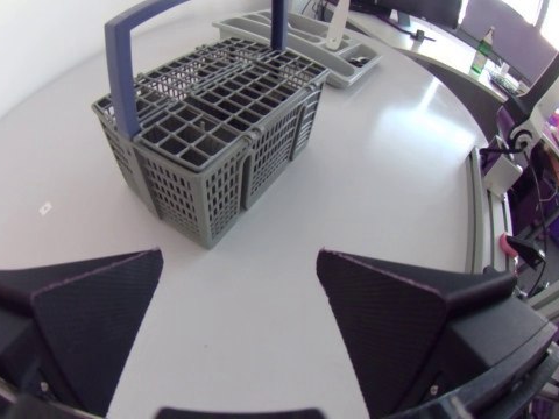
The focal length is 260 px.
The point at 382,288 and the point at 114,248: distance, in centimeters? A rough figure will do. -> 26
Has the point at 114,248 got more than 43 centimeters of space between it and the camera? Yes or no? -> no
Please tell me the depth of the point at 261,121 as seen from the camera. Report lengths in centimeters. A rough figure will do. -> 20
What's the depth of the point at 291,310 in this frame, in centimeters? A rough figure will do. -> 24
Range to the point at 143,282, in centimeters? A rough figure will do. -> 8
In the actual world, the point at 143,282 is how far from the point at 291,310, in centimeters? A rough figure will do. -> 18
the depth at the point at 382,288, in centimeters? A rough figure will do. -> 7
